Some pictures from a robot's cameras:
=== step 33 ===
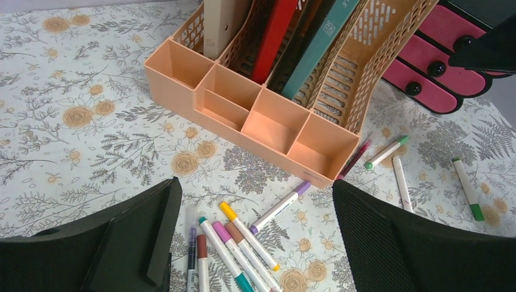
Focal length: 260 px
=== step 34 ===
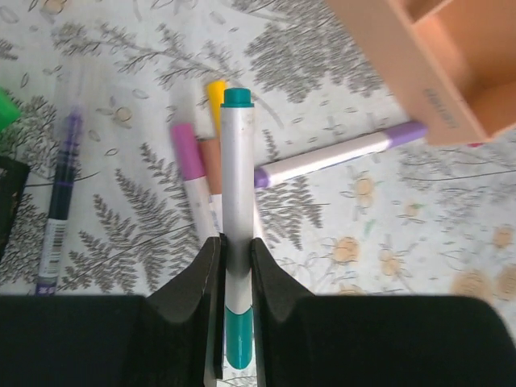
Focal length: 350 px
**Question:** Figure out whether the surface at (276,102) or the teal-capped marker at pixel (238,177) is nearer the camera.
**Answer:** the teal-capped marker at pixel (238,177)

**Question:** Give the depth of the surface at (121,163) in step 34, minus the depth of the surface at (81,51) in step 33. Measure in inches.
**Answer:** -10.6 inches

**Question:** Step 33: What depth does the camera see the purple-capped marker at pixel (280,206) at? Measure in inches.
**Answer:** 15.7 inches

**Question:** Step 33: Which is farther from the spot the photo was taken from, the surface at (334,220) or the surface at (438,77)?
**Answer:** the surface at (438,77)

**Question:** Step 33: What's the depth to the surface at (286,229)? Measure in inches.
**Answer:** 15.6 inches

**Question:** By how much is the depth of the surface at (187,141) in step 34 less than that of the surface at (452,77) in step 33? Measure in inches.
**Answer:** 11.9 inches

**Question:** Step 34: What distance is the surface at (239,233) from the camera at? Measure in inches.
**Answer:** 5.4 inches

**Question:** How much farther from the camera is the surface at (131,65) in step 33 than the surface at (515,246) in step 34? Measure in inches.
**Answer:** 7.2 inches

